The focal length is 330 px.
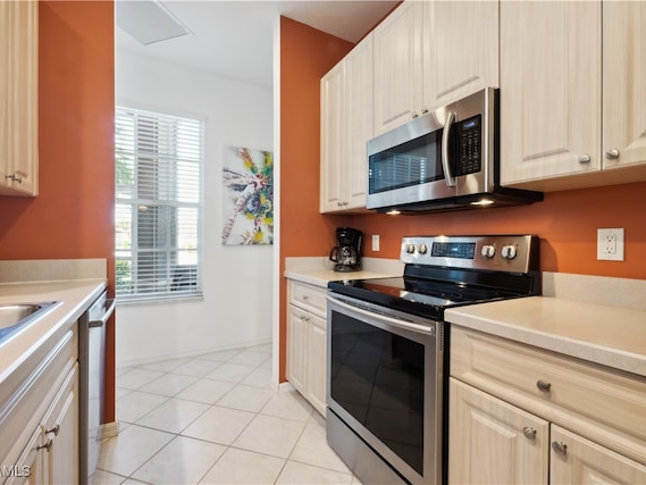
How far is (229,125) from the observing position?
337cm

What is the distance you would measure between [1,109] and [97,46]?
797 millimetres

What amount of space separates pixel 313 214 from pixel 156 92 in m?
1.98

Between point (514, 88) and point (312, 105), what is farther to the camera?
point (312, 105)

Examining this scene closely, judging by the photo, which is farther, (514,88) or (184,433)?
(184,433)

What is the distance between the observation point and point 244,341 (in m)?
3.48

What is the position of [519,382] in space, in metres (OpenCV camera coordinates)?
(0.55, 0.39, 0.93)

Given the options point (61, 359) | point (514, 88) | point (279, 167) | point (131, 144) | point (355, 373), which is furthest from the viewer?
point (131, 144)

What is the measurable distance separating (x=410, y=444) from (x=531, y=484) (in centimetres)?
43

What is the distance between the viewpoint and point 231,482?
1.51 m

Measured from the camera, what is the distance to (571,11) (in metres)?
1.09

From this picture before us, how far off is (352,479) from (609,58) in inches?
74.8

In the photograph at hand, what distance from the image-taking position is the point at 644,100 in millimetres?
943

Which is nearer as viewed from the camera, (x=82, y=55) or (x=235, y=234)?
(x=82, y=55)

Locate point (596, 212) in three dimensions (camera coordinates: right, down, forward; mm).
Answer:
(1052, -114, 1285)

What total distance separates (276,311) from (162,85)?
7.89 ft

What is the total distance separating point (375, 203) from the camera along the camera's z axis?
6.39 ft

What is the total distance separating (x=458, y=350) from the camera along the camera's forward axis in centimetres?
110

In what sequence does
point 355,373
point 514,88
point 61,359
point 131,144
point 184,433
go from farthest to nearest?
1. point 131,144
2. point 184,433
3. point 355,373
4. point 514,88
5. point 61,359

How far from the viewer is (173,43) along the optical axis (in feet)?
9.11

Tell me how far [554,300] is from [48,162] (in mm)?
2528

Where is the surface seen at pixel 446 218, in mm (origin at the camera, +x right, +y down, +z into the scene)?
(710, -137, 1902)

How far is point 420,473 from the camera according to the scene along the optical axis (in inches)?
47.1
